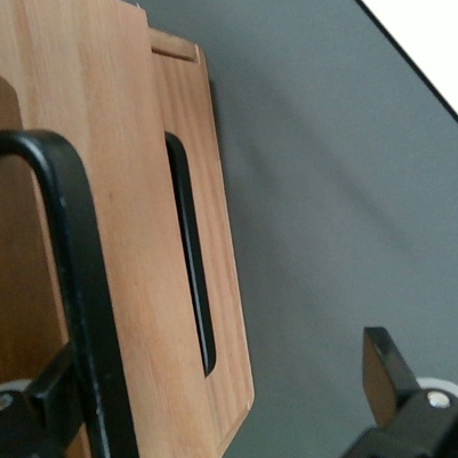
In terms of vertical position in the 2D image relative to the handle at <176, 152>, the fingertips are further down.
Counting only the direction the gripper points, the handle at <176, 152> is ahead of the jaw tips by 0.133 metres.
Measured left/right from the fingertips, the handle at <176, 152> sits 0.042 metres to the left.
